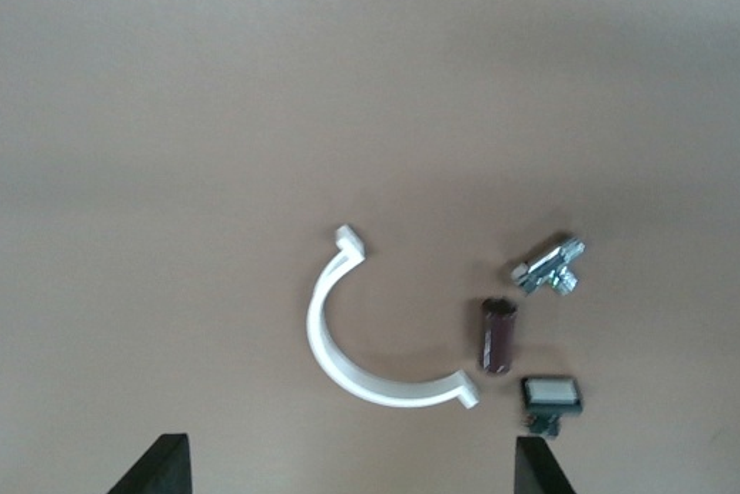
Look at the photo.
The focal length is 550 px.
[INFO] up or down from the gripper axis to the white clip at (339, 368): down
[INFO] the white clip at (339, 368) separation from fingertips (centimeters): 32.6
